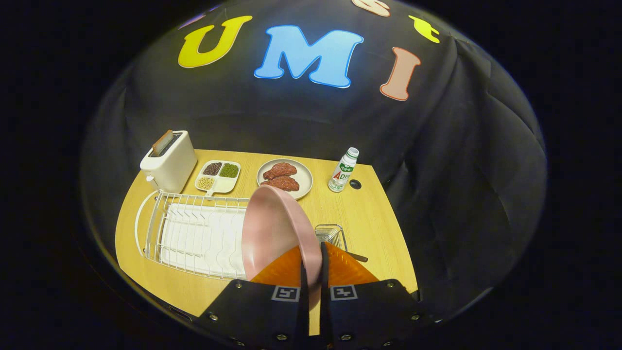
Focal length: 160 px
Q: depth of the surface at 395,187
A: About 92.6 cm.
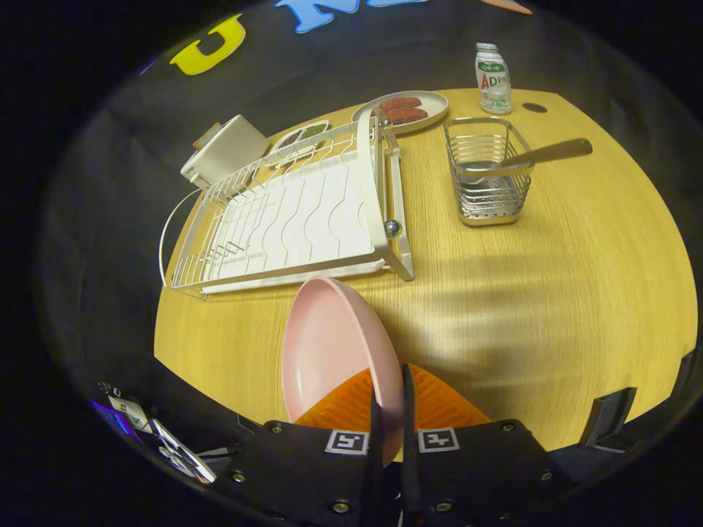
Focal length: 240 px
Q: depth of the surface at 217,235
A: About 46.5 cm.
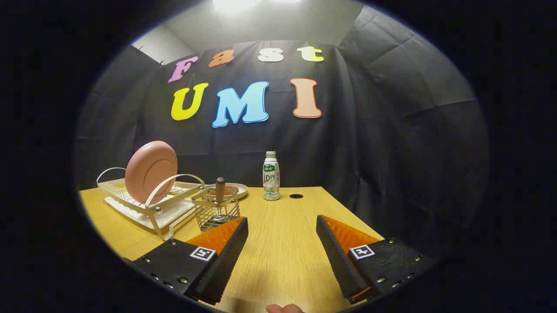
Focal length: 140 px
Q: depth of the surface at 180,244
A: About 6.3 cm.
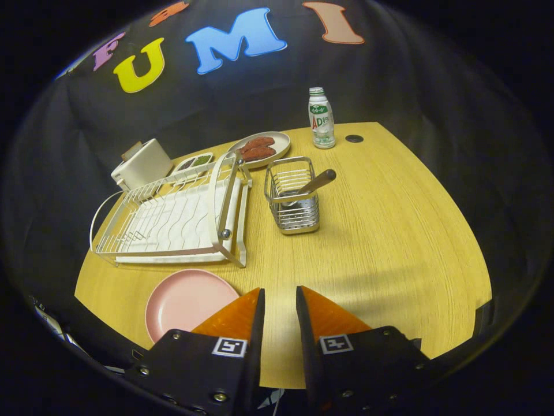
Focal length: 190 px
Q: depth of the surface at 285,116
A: About 62.3 cm.
